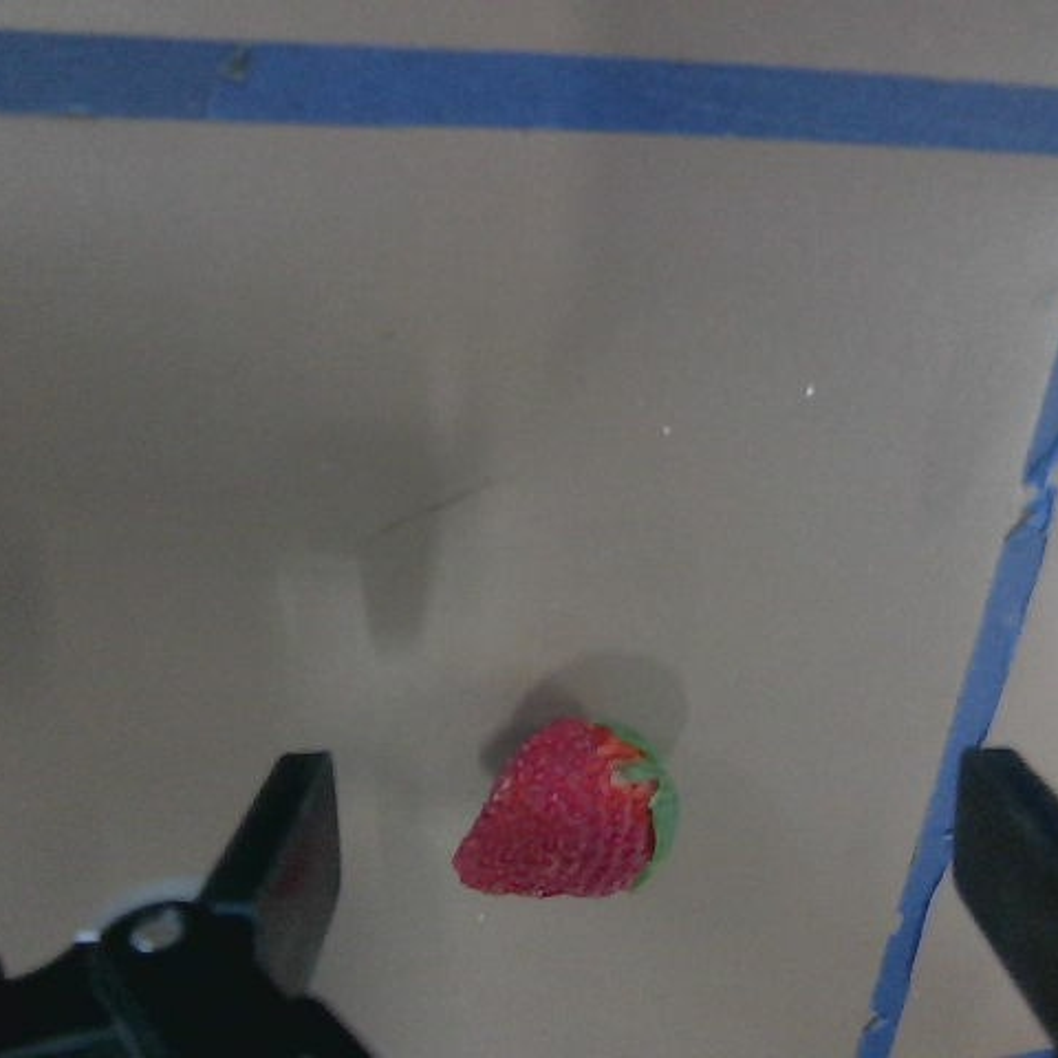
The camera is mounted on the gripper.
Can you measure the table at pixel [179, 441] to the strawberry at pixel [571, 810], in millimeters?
about 84 mm

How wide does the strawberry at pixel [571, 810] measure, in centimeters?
about 2.9 cm

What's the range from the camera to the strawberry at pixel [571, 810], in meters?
about 0.169 m

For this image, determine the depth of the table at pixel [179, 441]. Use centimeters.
about 15.1 cm

